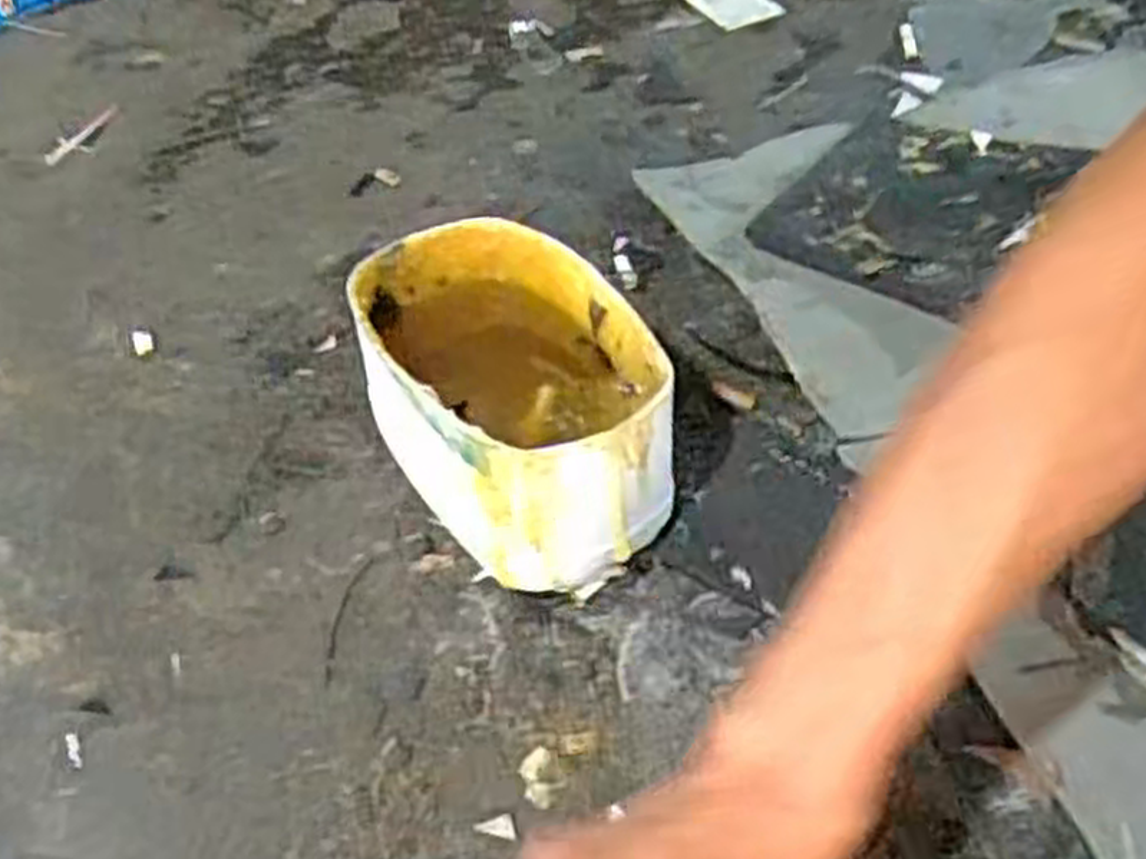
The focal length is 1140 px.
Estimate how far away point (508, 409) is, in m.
0.58
